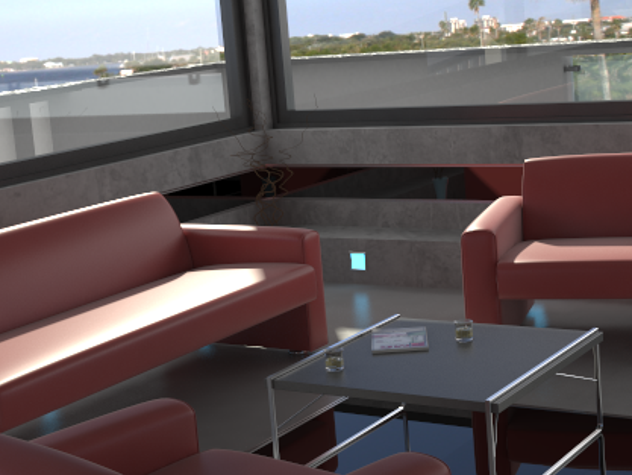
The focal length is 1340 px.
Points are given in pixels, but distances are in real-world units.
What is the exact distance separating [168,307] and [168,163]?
2.55m

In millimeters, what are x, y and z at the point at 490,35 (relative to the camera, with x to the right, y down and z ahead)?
(1105, -1280, 8522)

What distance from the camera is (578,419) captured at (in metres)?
5.74

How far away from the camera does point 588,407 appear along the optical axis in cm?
588

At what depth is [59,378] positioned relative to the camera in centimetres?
533

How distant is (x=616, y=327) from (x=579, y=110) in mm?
1649

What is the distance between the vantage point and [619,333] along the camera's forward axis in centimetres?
704

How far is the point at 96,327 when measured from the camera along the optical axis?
5.85 metres

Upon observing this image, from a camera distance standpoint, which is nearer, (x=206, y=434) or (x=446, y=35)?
(x=206, y=434)

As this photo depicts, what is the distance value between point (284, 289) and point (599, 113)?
2630 millimetres

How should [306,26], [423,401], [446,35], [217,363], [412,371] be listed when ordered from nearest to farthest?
[423,401] → [412,371] → [217,363] → [446,35] → [306,26]

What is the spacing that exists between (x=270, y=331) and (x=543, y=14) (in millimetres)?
2756

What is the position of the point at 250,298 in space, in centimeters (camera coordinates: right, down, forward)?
(-31, 29, 641)

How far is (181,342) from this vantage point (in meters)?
5.97

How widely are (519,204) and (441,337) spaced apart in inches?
75.0

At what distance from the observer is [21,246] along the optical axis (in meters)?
6.37

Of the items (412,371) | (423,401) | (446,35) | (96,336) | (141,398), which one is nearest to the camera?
(423,401)

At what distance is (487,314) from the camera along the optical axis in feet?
21.9

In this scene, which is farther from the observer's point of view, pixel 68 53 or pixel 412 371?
pixel 68 53

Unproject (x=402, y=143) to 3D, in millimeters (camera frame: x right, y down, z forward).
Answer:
(565, -617, 8804)

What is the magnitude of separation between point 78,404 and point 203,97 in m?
3.08

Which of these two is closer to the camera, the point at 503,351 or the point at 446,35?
the point at 503,351

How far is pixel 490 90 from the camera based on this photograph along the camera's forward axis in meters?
8.60
